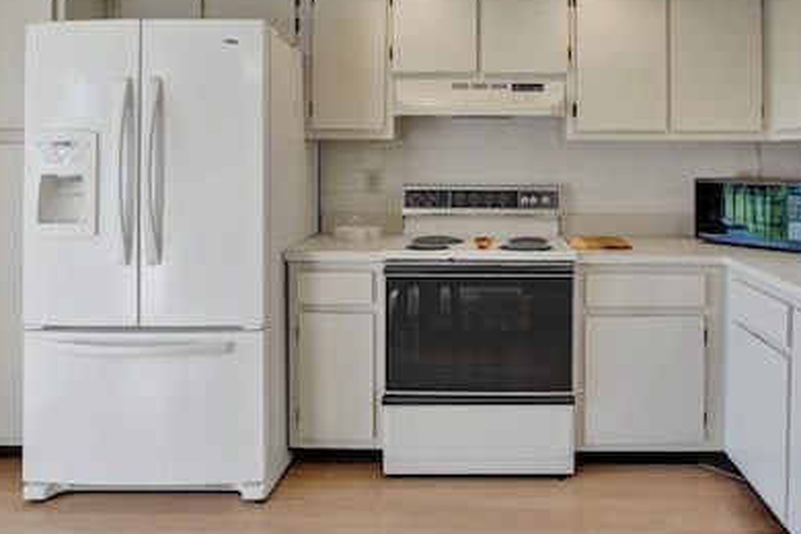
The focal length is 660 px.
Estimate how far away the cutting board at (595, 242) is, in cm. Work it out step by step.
Endpoints: (568, 243), (629, 243)
Real size ≈ 27.5 cm
Size in pixels = 629 - 568 = 61 px
Depth = focal length * real size / size in pixels = 660 * 27.5 / 61 = 297.5 cm
